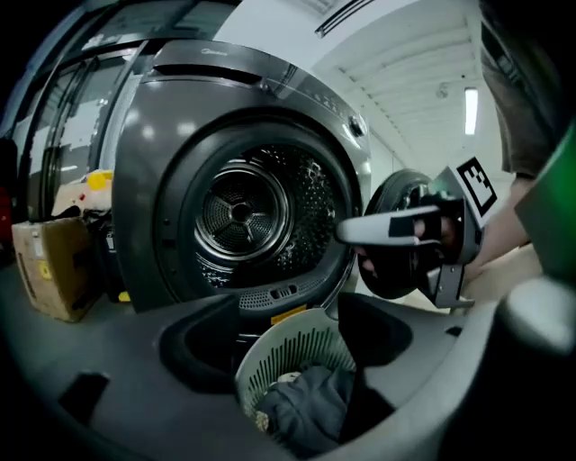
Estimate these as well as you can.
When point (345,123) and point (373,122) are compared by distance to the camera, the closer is point (345,123).
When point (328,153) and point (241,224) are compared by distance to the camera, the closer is point (328,153).
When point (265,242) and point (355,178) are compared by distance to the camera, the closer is point (355,178).
